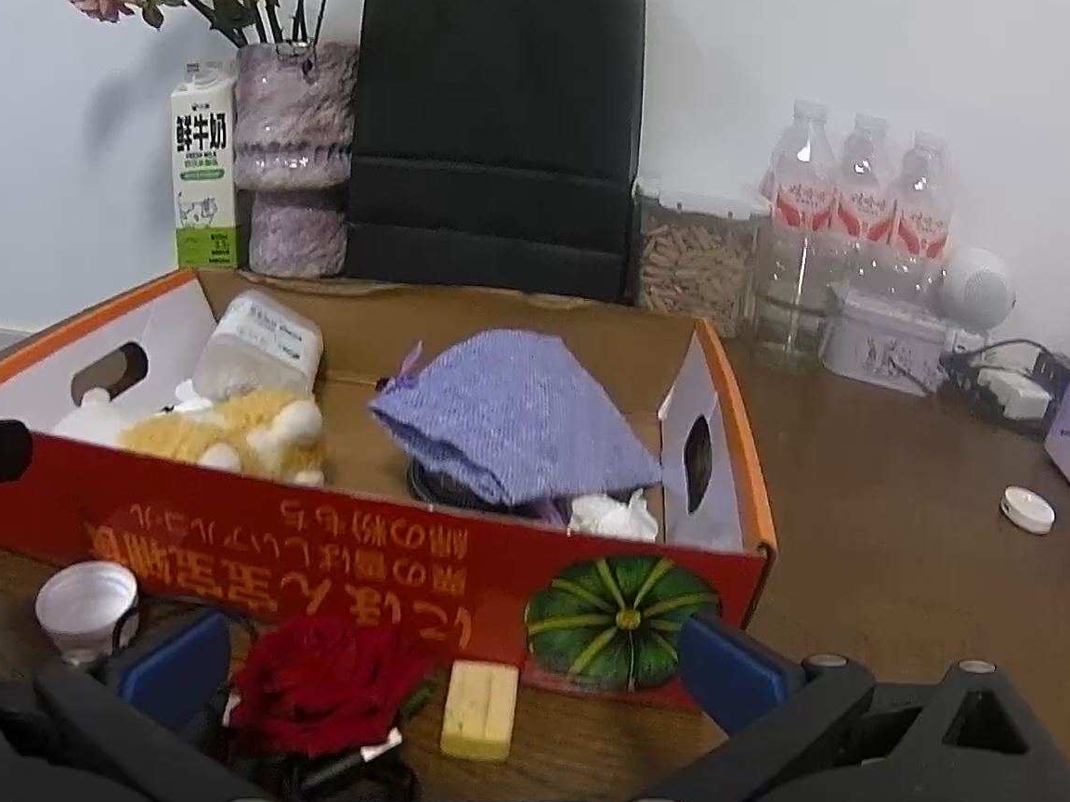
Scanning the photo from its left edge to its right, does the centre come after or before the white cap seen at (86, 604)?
after
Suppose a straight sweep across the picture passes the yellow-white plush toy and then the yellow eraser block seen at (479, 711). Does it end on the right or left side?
right
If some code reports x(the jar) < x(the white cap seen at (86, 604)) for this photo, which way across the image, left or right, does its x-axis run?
left
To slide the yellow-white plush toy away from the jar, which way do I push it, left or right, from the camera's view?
left
